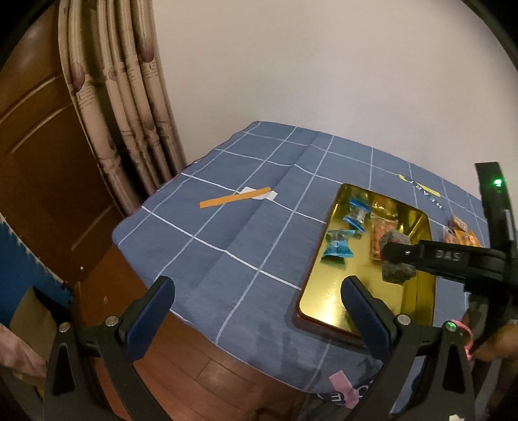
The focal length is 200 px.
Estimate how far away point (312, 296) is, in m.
0.255
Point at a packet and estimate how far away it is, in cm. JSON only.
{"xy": [382, 225], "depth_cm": 30.8}
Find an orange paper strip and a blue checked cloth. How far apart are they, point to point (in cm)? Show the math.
Orange paper strip: at (230, 198), depth ≈ 40.2 cm
Blue checked cloth: at (236, 260), depth ≈ 29.8 cm
Gap in the image plane ≈ 10.9 cm
Depth gap = 40.2 - 29.8 = 10.4 cm
Distance = √(gap in the image plane² + depth gap²) = √(10.9² + 10.4²) = 15.1 cm
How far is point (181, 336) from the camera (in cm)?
68.3
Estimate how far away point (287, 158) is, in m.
0.496
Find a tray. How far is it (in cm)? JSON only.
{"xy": [320, 306], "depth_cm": 24.5}
